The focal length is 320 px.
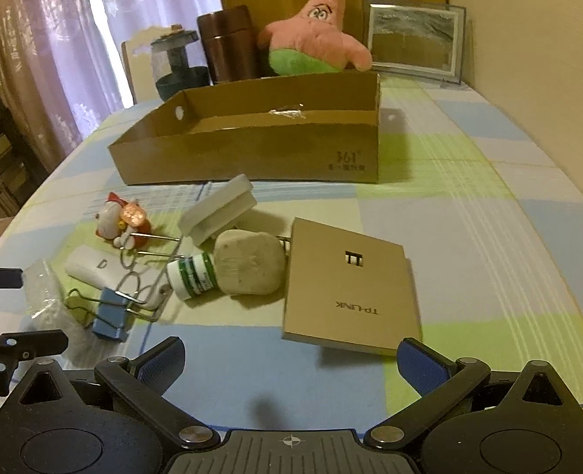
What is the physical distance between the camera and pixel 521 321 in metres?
0.185

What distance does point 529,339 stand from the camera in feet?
0.566

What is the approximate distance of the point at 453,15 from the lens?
470 millimetres

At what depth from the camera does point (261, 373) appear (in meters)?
0.191

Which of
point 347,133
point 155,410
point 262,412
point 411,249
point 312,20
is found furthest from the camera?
point 312,20

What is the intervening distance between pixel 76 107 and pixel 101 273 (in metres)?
1.805

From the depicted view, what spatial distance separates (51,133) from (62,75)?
0.428 meters

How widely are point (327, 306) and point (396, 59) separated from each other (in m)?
0.604

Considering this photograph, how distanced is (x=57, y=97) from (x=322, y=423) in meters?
2.090

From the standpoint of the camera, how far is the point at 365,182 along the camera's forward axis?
1.076ft

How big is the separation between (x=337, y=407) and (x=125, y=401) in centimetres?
13.7

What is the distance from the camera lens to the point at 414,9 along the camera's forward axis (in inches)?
20.03

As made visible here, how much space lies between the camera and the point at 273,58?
58.1 centimetres

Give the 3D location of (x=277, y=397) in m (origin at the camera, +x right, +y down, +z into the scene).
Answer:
(-0.008, 0.095, 0.177)

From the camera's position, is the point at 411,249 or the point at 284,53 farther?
the point at 284,53

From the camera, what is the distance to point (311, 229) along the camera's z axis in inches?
8.79

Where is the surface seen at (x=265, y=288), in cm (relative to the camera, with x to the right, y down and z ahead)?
(-1.8, 3.6, 22.7)

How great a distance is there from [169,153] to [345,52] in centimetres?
39.5

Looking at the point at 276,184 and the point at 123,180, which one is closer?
the point at 276,184

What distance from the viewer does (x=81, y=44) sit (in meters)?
1.235

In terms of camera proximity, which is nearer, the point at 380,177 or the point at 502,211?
the point at 502,211

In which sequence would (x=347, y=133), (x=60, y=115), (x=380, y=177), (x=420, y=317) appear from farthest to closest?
(x=60, y=115), (x=380, y=177), (x=347, y=133), (x=420, y=317)

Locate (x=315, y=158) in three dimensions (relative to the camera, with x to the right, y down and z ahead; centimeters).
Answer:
(2.4, -7.9, 32.1)
